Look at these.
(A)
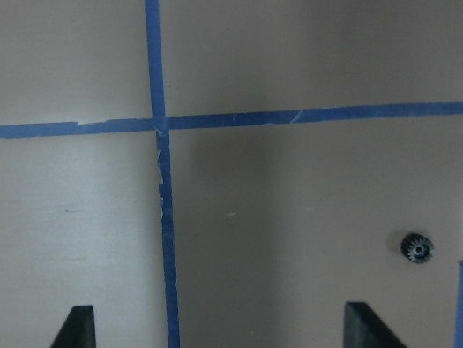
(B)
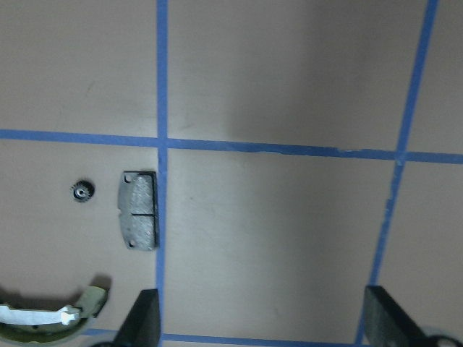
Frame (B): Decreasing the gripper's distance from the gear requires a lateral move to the left.
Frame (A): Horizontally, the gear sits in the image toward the right.
